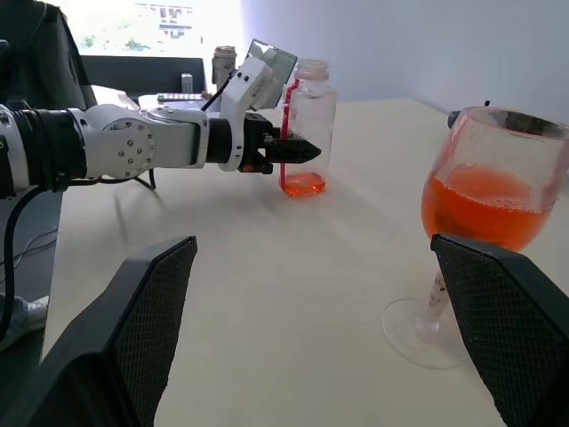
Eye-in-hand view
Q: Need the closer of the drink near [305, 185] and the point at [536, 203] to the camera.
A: point at [536, 203]
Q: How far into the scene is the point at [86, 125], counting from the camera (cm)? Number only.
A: 30.0
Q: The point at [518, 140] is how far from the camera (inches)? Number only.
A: 6.6
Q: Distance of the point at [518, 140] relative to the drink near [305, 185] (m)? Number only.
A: 0.291
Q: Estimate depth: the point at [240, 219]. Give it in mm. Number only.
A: 397
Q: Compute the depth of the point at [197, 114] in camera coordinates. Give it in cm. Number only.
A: 36.2
